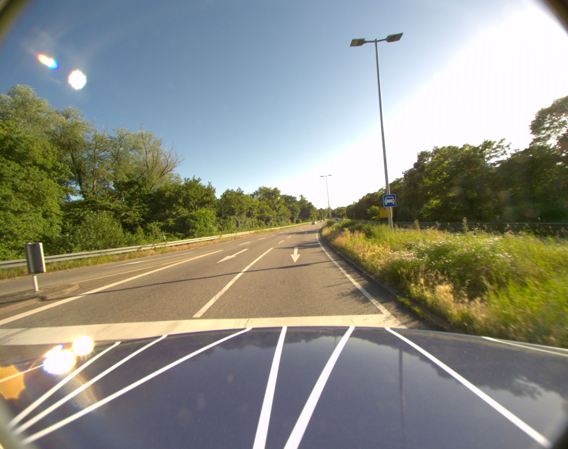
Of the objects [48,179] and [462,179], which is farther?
[462,179]

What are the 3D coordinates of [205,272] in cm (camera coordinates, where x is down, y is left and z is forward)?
(168, 292, 732)

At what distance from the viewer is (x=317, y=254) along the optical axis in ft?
34.5

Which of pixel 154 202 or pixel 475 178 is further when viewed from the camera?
pixel 154 202

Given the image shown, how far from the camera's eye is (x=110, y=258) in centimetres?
1144

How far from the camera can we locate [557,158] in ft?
103

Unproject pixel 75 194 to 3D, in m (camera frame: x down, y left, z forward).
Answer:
(-2.72, 17.51, 16.70)

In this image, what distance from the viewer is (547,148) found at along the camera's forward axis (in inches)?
1341

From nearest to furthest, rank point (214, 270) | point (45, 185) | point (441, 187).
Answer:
point (214, 270)
point (45, 185)
point (441, 187)

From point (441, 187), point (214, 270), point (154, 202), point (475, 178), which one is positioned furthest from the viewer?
point (154, 202)

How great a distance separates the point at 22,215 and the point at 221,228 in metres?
18.8

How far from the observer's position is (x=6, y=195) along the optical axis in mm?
12229

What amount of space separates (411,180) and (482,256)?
158ft

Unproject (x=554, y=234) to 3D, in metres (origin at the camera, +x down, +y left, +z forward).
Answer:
(0.48, -16.46, 12.19)

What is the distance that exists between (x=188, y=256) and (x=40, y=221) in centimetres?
1738

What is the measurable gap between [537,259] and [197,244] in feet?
64.3

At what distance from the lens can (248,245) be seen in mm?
16830

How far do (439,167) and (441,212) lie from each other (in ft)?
22.7

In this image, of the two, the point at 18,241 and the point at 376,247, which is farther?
the point at 18,241

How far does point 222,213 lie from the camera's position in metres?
33.3

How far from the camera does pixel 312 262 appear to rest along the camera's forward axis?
340 inches

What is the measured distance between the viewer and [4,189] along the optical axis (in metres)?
12.6

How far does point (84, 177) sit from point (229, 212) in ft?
59.2
